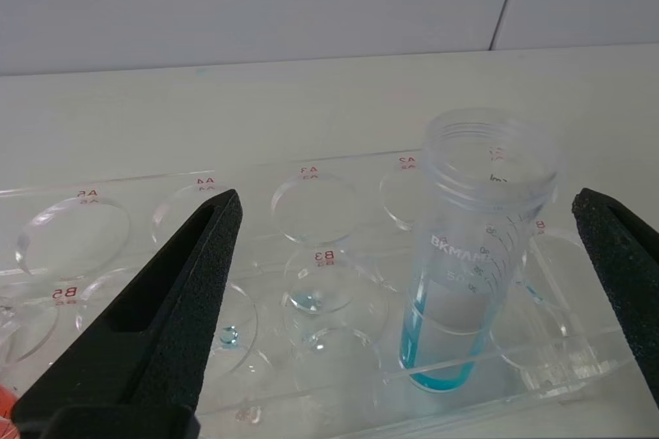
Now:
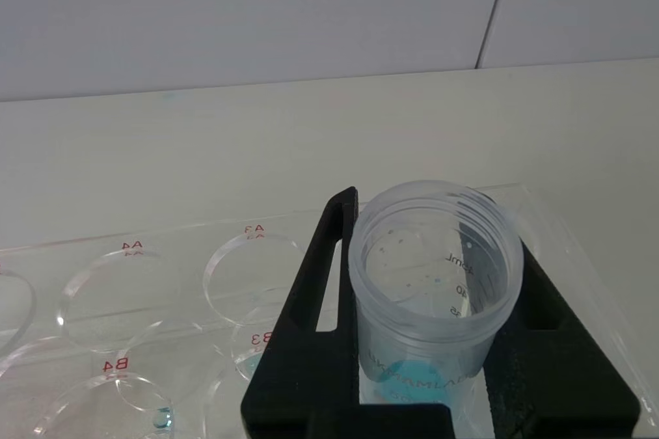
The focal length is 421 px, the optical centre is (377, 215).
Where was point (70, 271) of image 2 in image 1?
[155, 201]
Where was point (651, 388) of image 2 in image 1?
hidden
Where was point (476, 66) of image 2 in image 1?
[490, 48]
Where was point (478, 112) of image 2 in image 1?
[495, 86]
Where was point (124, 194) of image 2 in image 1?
[193, 143]
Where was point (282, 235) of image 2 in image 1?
[331, 179]
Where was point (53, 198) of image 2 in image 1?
[133, 143]
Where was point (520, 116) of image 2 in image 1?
[531, 90]
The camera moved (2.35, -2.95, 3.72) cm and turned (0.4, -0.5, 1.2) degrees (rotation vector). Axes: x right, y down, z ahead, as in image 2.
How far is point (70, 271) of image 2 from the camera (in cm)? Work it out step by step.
Same point in image 1: (155, 201)
Lens distortion: small
Corrected for the turn = (155, 201) rotated by (-0.4, 0.5, -1.2) degrees = (159, 209)
Disparity in x = 159 − 70 = 89 px
Pixels from centre = 159 − 377 = -218 px
Depth = (focal length × move right − pixels from centre × move ahead) / disparity = (421 × 2.35 − (-218) × 3.72) / 89 = (989.35 − (-810.96)) / 89 = 1800.31 / 89 = 20.2 cm
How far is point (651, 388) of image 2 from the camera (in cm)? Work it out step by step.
Same point in image 1: hidden, so can't triangulate
Estimated depth ≈ 18.6 cm
